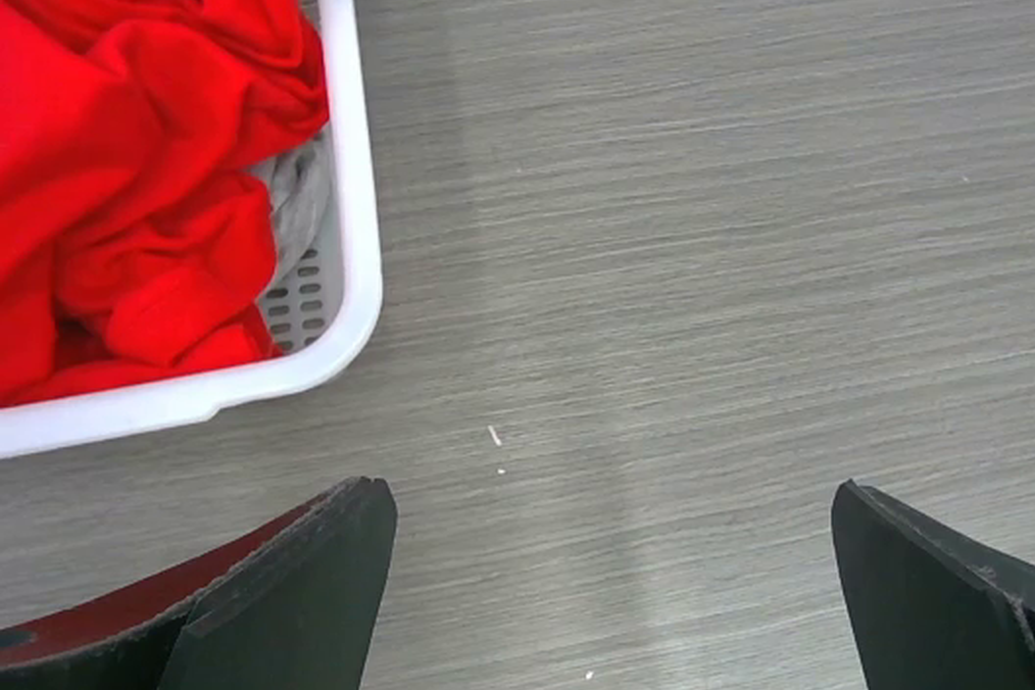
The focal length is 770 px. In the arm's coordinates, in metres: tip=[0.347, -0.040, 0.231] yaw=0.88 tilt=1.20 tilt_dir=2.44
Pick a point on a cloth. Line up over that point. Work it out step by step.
Cloth: pixel (163, 65)
Going straight down, the gripper lands at: (596, 593)
Error right in the picture ≈ -0.161 m
Error up in the picture ≈ 0.172 m
Picture right, in the arm's axes = (cos(yaw), sin(yaw)) = (cos(0.88), sin(0.88)) = (0.637, 0.771)
Picture up, in the arm's axes = (-sin(yaw), cos(yaw)) = (-0.771, 0.637)
Move = error right · picture right + error up · picture up = -0.161 · (0.637, 0.771) + 0.172 · (-0.771, 0.637) = (-0.235, -0.015) m
New position = tip + move = (0.347, -0.040) + (-0.235, -0.015) = (0.112, -0.055) m
Length of the move = √((-0.235)² + (-0.015)²) = 0.235 m
Lined up before moving (within 0.02 m)? 0.235 ≥ 0.02, so no
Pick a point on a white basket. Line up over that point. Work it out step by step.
White basket: pixel (338, 330)
Going straight down, the gripper lands at: (596, 593)
Error right in the picture ≈ -0.095 m
Error up in the picture ≈ 0.081 m
Picture right, in the arm's axes = (cos(yaw), sin(yaw)) = (cos(0.88), sin(0.88)) = (0.637, 0.771)
Picture up, in the arm's axes = (-sin(yaw), cos(yaw)) = (-0.771, 0.637)
Move = error right · picture right + error up · picture up = -0.095 · (0.637, 0.771) + 0.081 · (-0.771, 0.637) = (-0.123, -0.022) m
New position = tip + move = (0.347, -0.040) + (-0.123, -0.022) = (0.224, -0.062) m
Length of the move = √((-0.123)² + (-0.022)²) = 0.125 m
Lined up before moving (within 0.02 m)? 0.125 ≥ 0.02, so no
